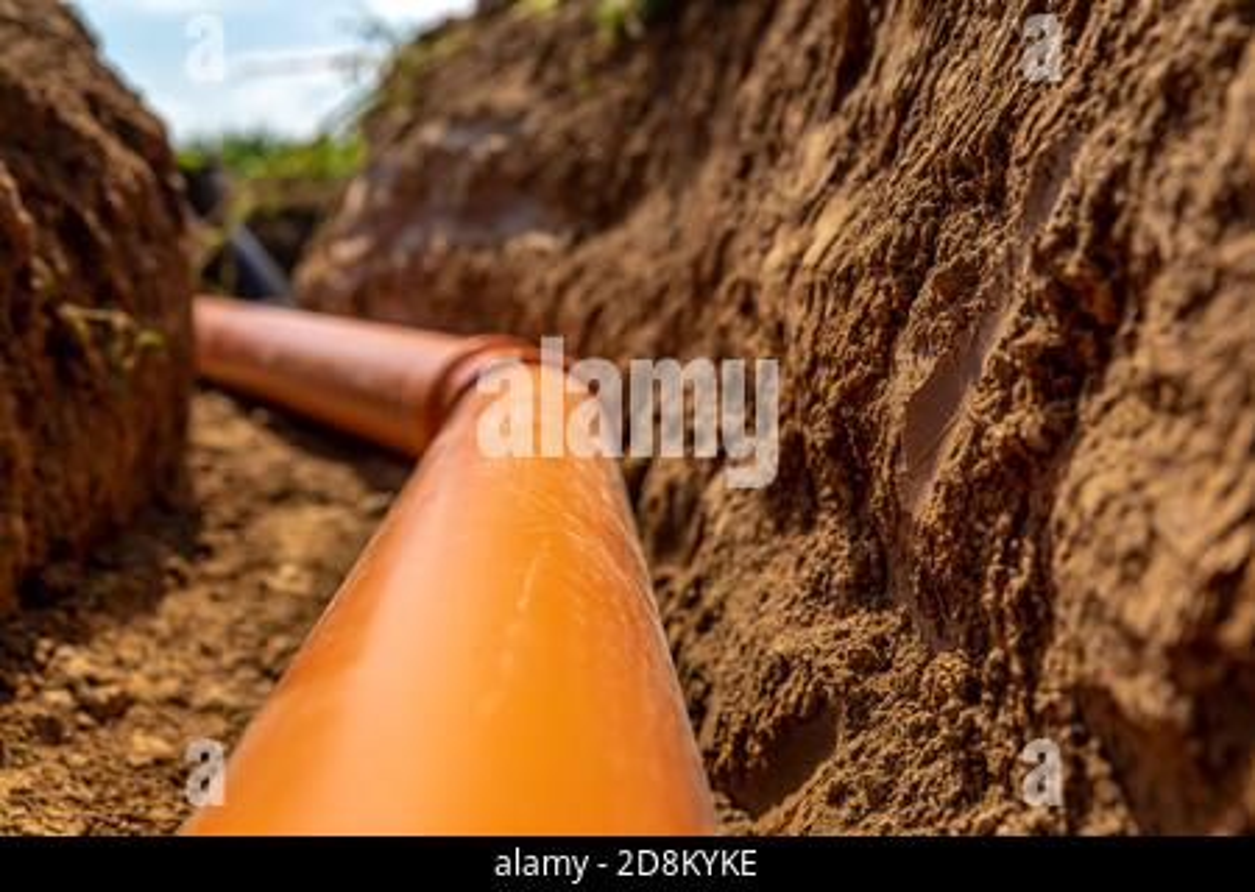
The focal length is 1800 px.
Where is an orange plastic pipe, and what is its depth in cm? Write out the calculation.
Pixel: (469, 648)
Edge pixels: (347, 324), (542, 832)
Size in pixels = √((542 - 347)² + (832 - 324)²) = 544 px
Actual size ≈ 60.0 cm
Depth = focal length × actual size / size in pixels = 1800 × 60.0 / 544 = 198.5 cm
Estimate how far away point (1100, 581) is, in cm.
191.7
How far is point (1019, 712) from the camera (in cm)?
200.3
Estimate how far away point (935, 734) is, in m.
2.08
